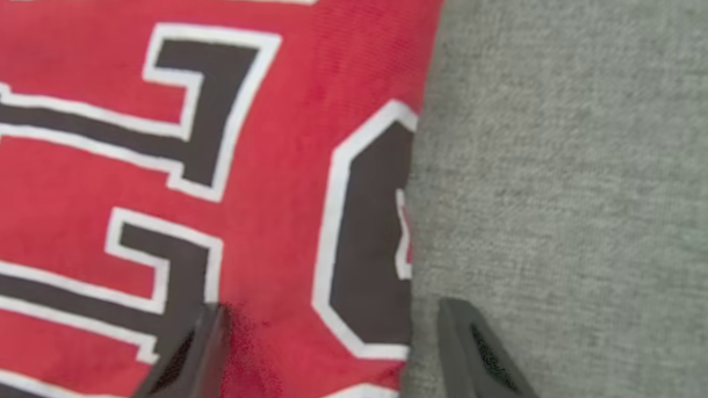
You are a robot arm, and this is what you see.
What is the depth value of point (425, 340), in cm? It's roughly 9.9 cm from the lens.
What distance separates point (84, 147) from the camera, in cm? It's about 10.3 cm away.
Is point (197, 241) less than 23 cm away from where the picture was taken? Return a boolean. true
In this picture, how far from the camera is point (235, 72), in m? 0.092 m, roughly.
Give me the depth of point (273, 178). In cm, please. It's roughly 9.3 cm from the lens.
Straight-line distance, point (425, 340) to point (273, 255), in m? approx 0.030 m
